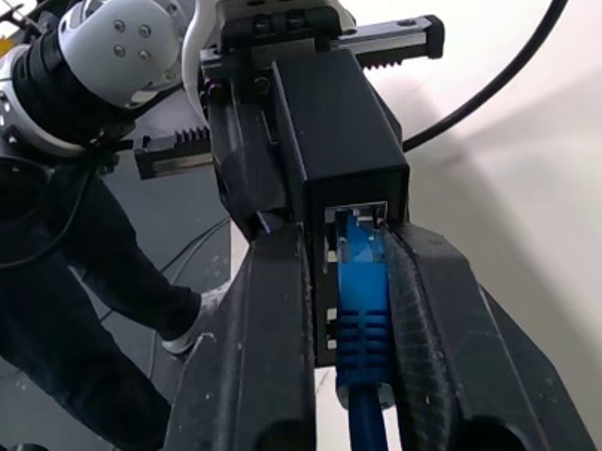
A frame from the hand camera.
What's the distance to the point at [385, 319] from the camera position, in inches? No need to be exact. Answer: 3 inches
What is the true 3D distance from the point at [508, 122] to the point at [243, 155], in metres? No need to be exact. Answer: 0.18 metres
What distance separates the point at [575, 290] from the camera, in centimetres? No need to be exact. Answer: 21 centimetres
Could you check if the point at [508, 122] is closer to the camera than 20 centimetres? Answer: no
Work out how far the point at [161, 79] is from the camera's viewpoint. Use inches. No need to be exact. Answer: 11 inches
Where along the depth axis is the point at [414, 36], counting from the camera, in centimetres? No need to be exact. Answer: 19 centimetres
